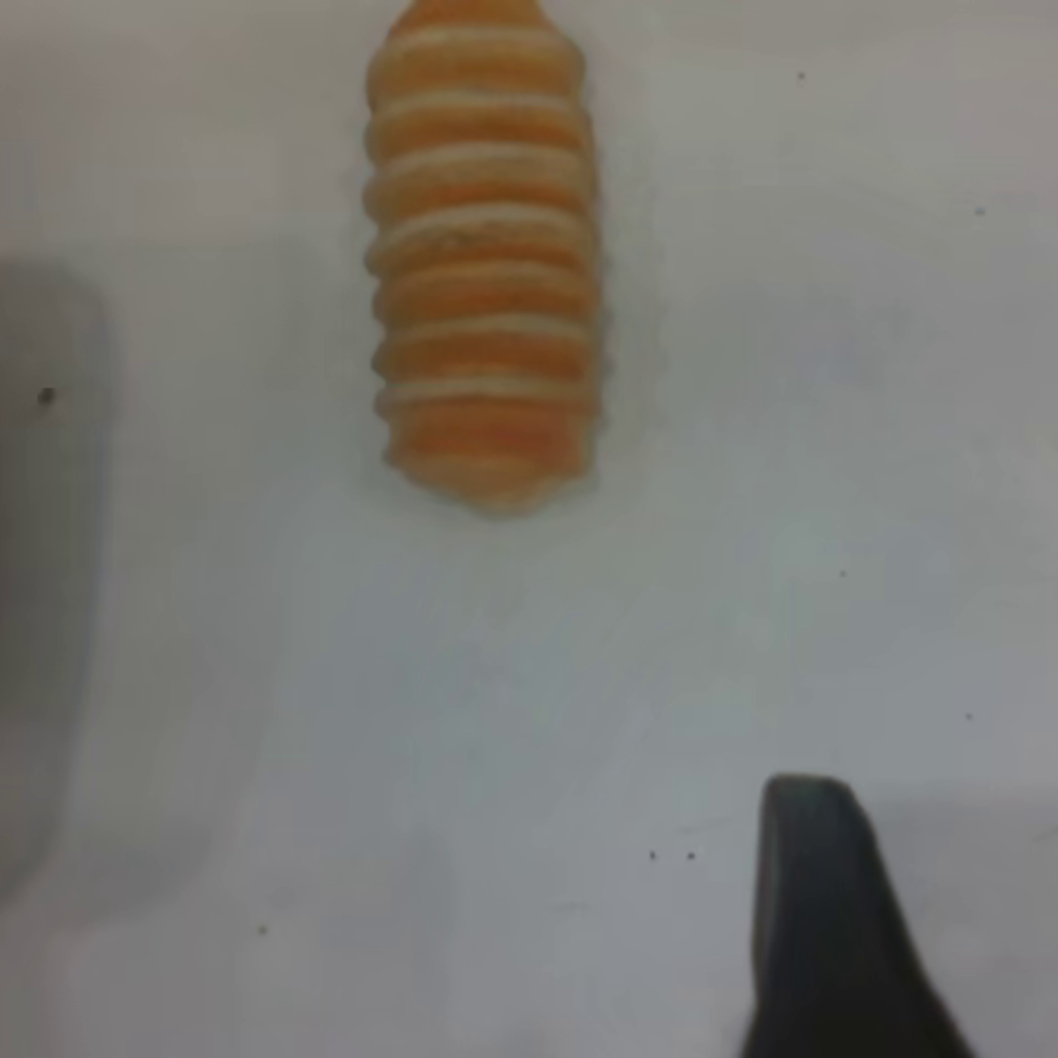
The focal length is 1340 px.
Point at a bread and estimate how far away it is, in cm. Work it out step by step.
Location: (479, 197)
Edge pixels: (366, 258), (597, 251)
Size in the image = sqrt((597 - 366)^2 + (258 - 251)^2) = 231 px
True size ≈ 6.3 cm
Depth = focal length * true size / size in the image = 1340 * 6.3 / 231 = 36.5 cm
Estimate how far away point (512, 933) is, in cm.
34.9
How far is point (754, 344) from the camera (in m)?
0.375
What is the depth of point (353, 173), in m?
0.411
